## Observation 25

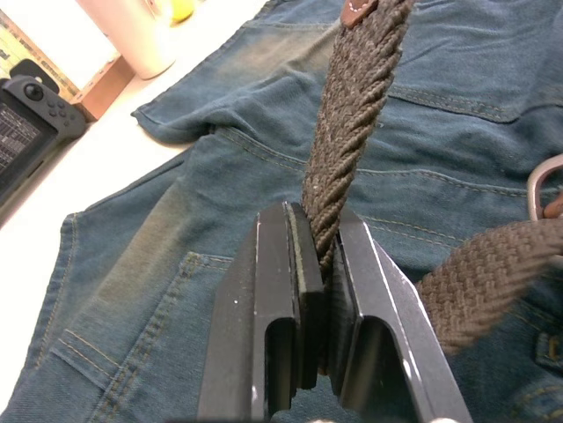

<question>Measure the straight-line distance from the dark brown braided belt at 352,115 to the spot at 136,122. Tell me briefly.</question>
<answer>It's about 17.9 inches.</answer>
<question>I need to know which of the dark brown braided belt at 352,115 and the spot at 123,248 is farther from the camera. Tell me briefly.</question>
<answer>It would be the spot at 123,248.</answer>
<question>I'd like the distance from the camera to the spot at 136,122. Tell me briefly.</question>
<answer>Looks like 18.4 inches.</answer>
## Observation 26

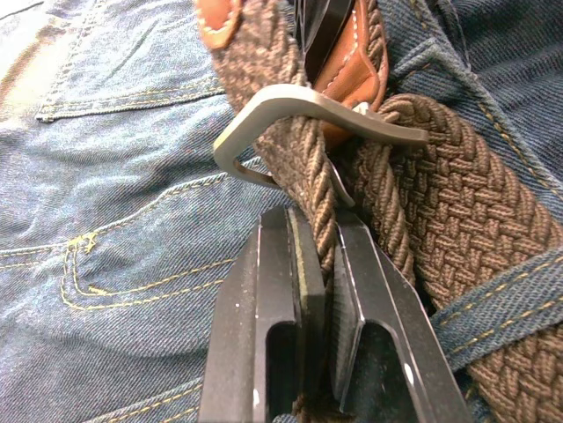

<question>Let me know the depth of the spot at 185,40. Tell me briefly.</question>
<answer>Estimated at 8.2 inches.</answer>
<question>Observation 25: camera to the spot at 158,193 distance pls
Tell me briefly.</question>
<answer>12.6 inches, roughly.</answer>
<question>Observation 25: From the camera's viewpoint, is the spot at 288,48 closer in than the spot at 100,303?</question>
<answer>no</answer>
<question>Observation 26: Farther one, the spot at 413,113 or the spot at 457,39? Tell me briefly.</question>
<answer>The farther one is the spot at 457,39.</answer>
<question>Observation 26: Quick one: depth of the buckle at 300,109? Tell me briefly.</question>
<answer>Its depth is about 2.7 inches.</answer>
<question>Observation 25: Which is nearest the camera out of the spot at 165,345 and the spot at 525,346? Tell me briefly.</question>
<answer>It looks like the spot at 525,346 is nearer.</answer>
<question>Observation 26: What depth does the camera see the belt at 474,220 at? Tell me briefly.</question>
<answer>Its depth is about 3.1 inches.</answer>
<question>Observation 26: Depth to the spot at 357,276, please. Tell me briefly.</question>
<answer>Maybe 2.4 inches.</answer>
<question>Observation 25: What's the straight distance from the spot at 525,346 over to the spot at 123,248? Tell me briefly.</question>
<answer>approx 11.1 inches</answer>
